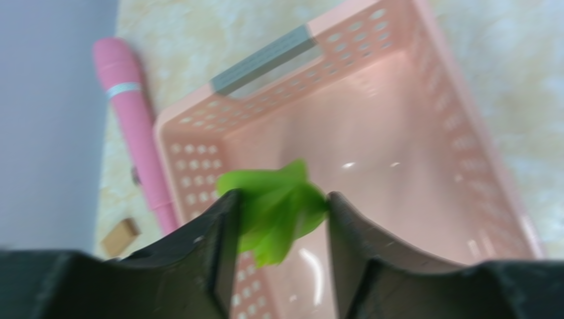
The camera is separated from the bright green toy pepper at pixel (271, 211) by 0.13 meters.
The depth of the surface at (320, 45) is 0.20 meters.
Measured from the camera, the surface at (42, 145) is 0.37 meters away.
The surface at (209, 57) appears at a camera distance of 0.32 meters.
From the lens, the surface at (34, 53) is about 0.35 meters away.
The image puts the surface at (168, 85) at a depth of 0.34 meters.
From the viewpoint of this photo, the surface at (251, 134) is 0.30 meters away.
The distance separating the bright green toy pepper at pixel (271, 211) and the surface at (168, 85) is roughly 0.27 meters.
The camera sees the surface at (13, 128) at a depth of 0.34 meters.
